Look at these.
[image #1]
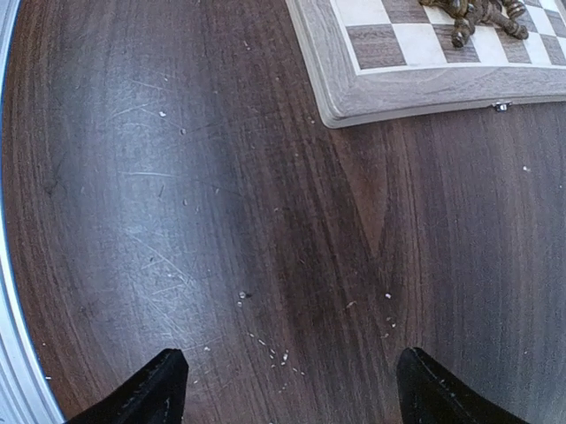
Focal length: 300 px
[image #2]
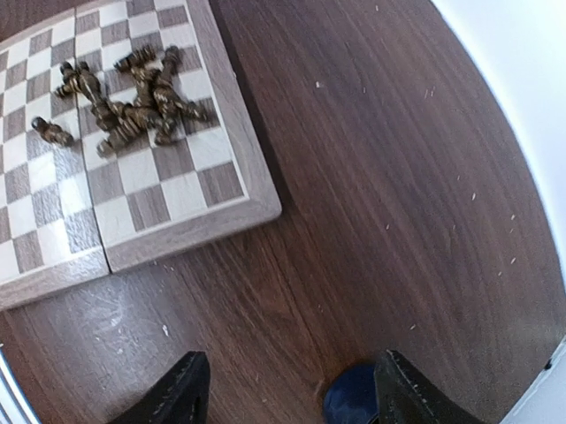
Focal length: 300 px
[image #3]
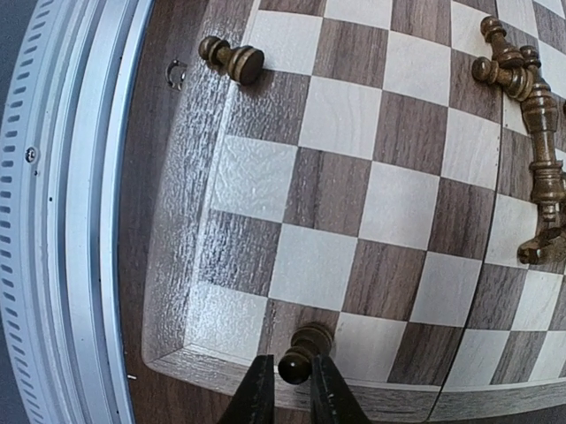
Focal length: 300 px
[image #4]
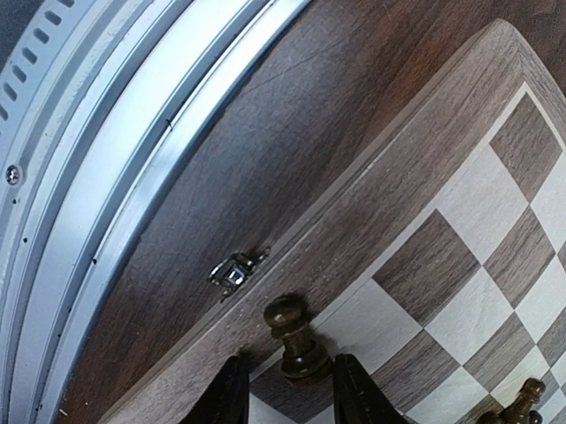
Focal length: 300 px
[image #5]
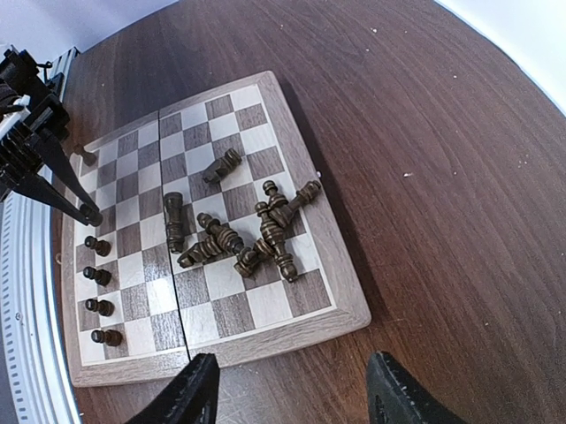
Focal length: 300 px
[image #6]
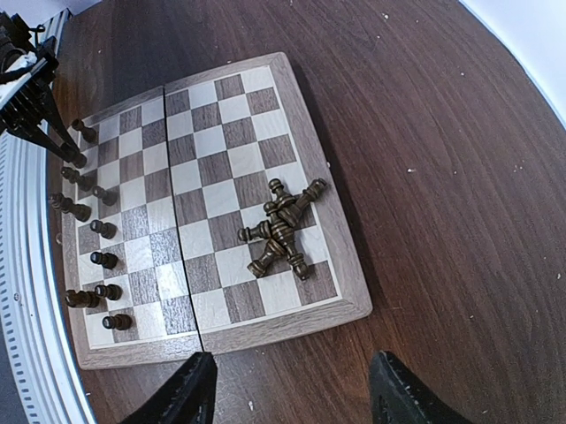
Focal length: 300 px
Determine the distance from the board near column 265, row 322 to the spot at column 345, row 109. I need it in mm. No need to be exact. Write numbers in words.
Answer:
two hundred thirty-one millimetres
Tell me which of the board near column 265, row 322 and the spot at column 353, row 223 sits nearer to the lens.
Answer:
the board near column 265, row 322
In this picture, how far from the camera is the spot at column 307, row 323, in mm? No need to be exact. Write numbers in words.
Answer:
two hundred twenty-six millimetres
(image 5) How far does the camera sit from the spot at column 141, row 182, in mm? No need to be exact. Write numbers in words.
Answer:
two hundred eighty-three millimetres
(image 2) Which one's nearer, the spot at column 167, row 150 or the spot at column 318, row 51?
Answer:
the spot at column 167, row 150
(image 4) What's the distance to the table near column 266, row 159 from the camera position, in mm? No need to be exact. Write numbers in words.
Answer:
one hundred ten millimetres
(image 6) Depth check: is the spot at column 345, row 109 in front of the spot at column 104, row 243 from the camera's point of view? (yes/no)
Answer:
no
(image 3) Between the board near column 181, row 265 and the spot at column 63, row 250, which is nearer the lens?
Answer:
the board near column 181, row 265
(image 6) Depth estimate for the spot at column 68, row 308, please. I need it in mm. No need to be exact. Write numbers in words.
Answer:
two hundred thirty-seven millimetres
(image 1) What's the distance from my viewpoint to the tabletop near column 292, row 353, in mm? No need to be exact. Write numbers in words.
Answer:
one hundred seventy-four millimetres
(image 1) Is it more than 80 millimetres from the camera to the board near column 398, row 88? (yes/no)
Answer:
yes
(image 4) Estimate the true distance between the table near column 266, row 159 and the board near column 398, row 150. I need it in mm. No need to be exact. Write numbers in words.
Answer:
forty-eight millimetres
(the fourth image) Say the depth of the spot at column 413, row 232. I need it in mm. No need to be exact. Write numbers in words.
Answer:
eighty-eight millimetres
